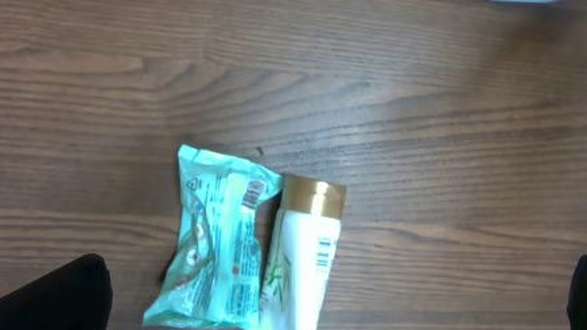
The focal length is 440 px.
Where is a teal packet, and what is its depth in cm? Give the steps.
Pixel: (206, 299)
Edges: (199, 328), (234, 158)
Apparent span = sqrt((234 - 199)**2 + (328 - 158)**2) = 174 px
True span ~ 12.3 cm
Distance = focal length * true span / apparent span = 440 * 12.3 / 174 = 31.1 cm
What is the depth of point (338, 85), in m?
0.374
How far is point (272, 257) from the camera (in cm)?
31.8
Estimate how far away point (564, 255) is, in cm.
39.9
